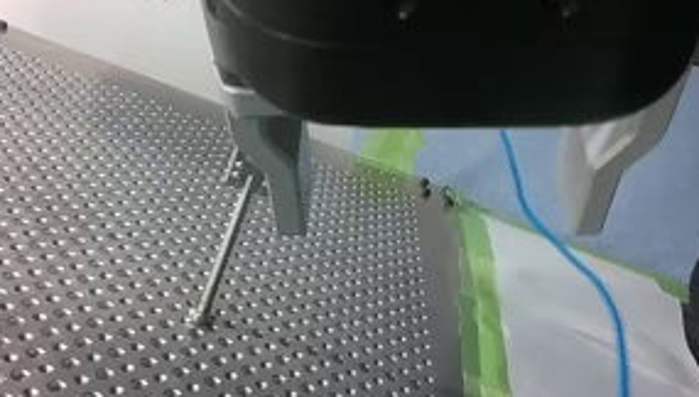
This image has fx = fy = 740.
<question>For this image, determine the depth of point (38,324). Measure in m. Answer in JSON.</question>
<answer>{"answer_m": 0.453}</answer>
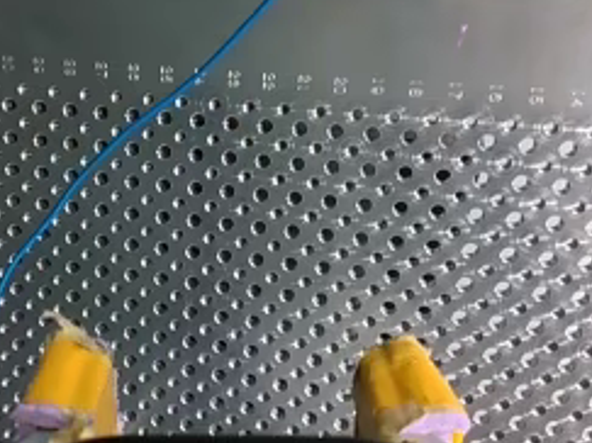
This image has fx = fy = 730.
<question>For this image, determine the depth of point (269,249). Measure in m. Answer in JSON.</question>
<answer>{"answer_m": 0.436}</answer>
